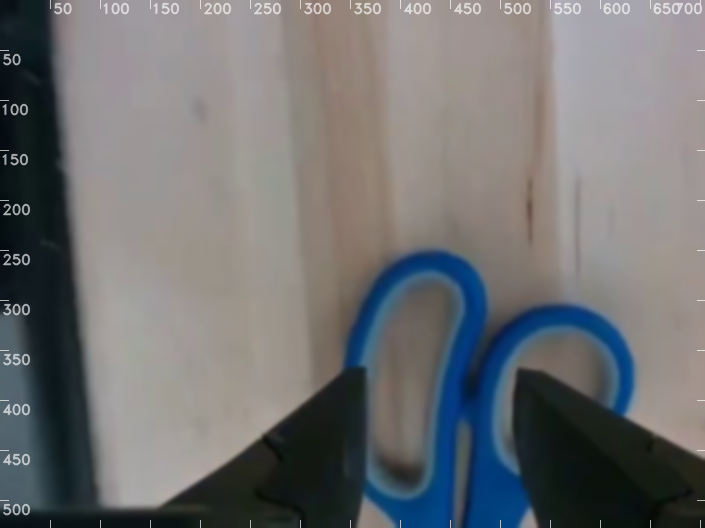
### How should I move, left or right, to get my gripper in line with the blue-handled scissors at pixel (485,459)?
For the blue-handled scissors at pixel (485,459), it's right.

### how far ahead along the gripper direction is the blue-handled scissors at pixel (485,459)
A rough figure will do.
1 inch from the fingertips.

